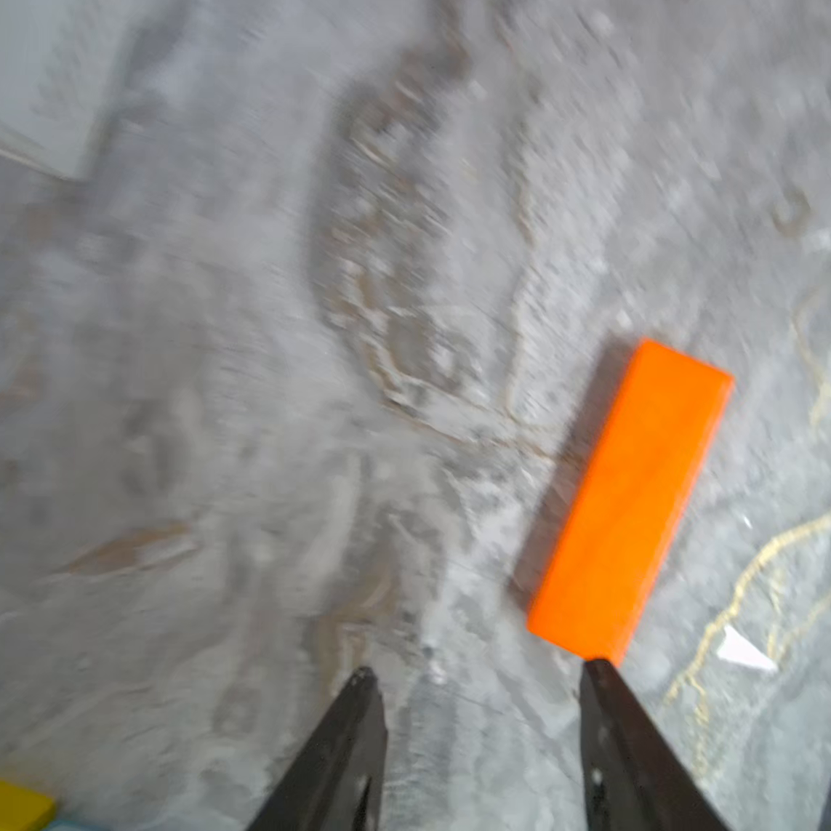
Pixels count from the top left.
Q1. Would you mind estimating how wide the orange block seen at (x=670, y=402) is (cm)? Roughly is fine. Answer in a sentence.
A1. I'd estimate 3 cm.

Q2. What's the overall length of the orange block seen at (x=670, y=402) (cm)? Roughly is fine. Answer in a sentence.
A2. I'd guess 9 cm.

